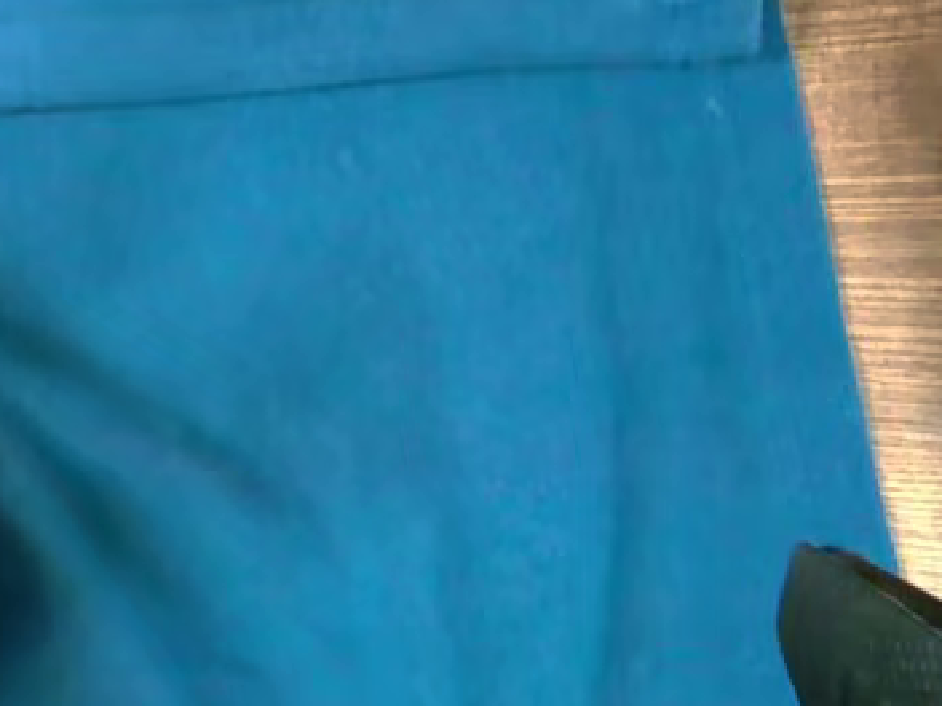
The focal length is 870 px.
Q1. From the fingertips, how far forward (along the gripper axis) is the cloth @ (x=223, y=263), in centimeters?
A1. 19.4

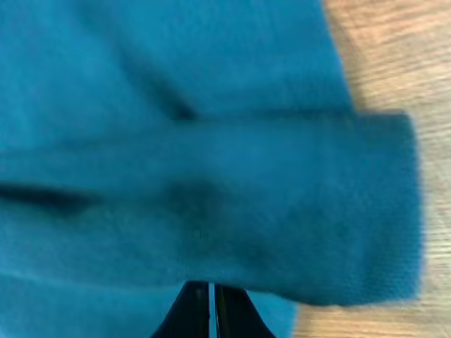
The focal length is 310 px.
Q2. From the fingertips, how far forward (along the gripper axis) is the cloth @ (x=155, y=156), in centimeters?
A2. 4.9

